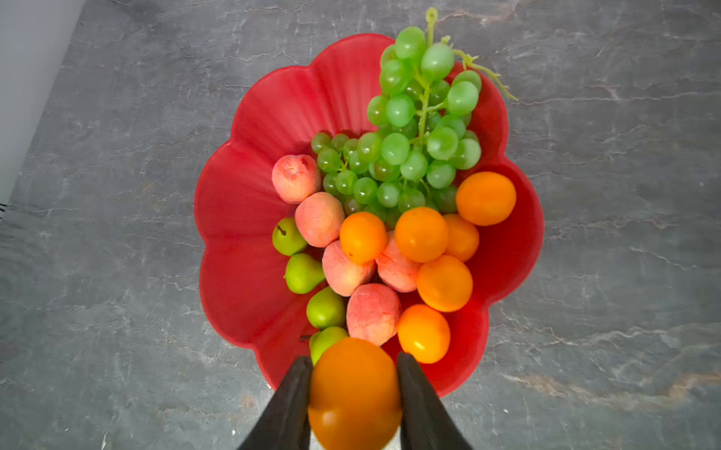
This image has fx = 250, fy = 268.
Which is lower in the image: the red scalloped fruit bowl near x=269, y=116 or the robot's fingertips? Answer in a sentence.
In the image, the robot's fingertips appear lower than the red scalloped fruit bowl near x=269, y=116.
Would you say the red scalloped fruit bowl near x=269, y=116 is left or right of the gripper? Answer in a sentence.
To line up with the red scalloped fruit bowl near x=269, y=116, the gripper must shift left.
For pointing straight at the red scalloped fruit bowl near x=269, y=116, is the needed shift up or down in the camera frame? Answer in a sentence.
In the camera picture, the jaws need to travel toward the red scalloped fruit bowl near x=269, y=116 by going up.
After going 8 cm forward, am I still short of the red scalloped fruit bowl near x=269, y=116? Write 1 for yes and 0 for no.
1
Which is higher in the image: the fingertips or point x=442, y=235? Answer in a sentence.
In the image, point x=442, y=235 appears higher than the fingertips.
